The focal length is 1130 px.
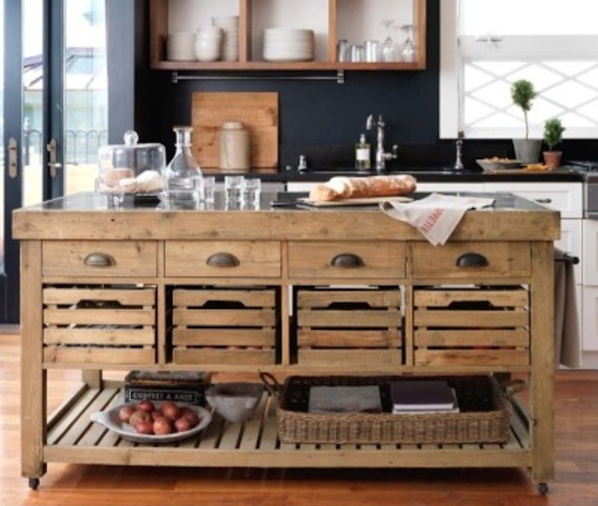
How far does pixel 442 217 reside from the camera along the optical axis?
12.1 ft

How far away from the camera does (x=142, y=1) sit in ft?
21.1

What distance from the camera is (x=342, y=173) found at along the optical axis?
6270mm

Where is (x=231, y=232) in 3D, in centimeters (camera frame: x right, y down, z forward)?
(-22, -7, 372)

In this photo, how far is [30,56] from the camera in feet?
22.2

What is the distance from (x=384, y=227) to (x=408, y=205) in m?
0.12

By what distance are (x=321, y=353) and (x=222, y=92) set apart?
133 inches

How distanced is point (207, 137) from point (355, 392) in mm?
3064

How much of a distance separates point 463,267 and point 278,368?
70cm

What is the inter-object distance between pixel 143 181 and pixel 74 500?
3.85ft

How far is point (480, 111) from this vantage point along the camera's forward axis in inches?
266

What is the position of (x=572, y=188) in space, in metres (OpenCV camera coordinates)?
(1.43, -0.34, 5.90)

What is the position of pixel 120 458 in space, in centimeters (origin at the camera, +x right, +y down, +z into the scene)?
(-61, 70, 383)

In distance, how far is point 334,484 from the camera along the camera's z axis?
3.89m

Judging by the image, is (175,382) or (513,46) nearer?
(175,382)

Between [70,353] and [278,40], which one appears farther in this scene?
[278,40]

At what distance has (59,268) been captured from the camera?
3779 millimetres

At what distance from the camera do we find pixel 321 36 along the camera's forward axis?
6.78 metres

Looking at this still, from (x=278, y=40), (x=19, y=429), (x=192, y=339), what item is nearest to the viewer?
(x=192, y=339)

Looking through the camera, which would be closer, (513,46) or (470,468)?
(470,468)

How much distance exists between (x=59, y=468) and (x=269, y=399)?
0.86 meters

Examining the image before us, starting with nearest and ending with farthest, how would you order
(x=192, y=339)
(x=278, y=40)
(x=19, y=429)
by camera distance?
(x=192, y=339) → (x=19, y=429) → (x=278, y=40)

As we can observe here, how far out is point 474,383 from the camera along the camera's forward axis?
4242mm
